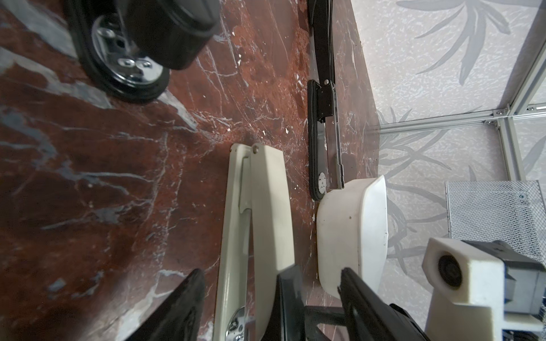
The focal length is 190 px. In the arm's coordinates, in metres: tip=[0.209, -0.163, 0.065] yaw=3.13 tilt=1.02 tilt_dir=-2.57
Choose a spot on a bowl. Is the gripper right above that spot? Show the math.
Bowl: pixel (348, 230)
Spot straight below the gripper: (197, 251)
Gap right in the picture ≈ 0.174 m
Gap up in the picture ≈ -0.017 m (measured parallel to the ground, though from here the point appears above the landing spot)
Picture right, in the arm's axes = (cos(yaw), sin(yaw)) = (cos(3.13), sin(3.13)) = (-1.000, 0.012)
Picture up, in the arm's axes = (-sin(yaw), cos(yaw)) = (-0.012, -1.000)
Move = gap right × picture right + gap up × picture up = 0.174 × (-1.000, 0.012) + (-0.017) × (-0.012, -1.000) = (-0.174, 0.019) m
Target = tip + move = (0.209, -0.163) + (-0.174, 0.019) = (0.035, -0.144) m
Distance to move = √((-0.174)² + 0.019²) = 0.175 m
Lined up (within 0.02 m)? 0.175 ≥ 0.02, so no
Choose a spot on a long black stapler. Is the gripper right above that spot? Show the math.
Long black stapler: pixel (322, 118)
Spot straight below the gripper: (197, 251)
Gap right in the picture ≈ 0.182 m
Gap up in the picture ≈ 0.122 m
Picture right, in the arm's axes = (cos(yaw), sin(yaw)) = (cos(3.13), sin(3.13)) = (-1.000, 0.012)
Picture up, in the arm's axes = (-sin(yaw), cos(yaw)) = (-0.012, -1.000)
Move = gap right × picture right + gap up × picture up = 0.182 × (-1.000, 0.012) + 0.122 × (-0.012, -1.000) = (-0.183, -0.120) m
Target = tip + move = (0.209, -0.163) + (-0.183, -0.120) = (0.026, -0.283) m
Distance to move = √((-0.183)² + (-0.120)²) = 0.219 m
Lined up (within 0.02 m)? 0.219 ≥ 0.02, so no
